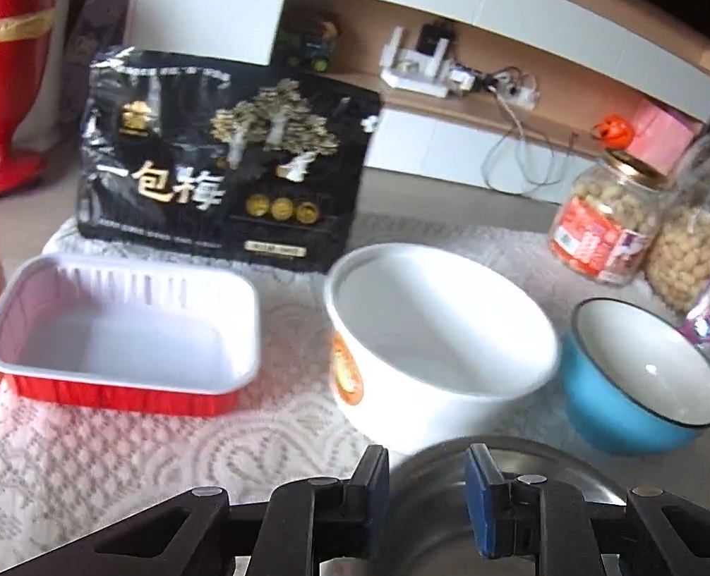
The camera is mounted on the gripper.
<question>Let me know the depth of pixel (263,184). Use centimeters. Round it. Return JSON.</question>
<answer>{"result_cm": 41}</answer>
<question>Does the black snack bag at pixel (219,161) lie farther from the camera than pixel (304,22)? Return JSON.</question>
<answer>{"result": false}</answer>
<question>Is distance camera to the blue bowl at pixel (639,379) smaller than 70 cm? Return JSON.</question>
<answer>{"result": true}</answer>
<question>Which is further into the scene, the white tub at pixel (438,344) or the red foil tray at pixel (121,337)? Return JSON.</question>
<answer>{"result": "white tub"}</answer>
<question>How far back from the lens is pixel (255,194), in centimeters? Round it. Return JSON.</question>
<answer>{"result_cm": 41}</answer>
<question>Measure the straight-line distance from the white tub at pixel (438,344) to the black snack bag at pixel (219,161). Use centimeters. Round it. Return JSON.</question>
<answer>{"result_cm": 22}</answer>
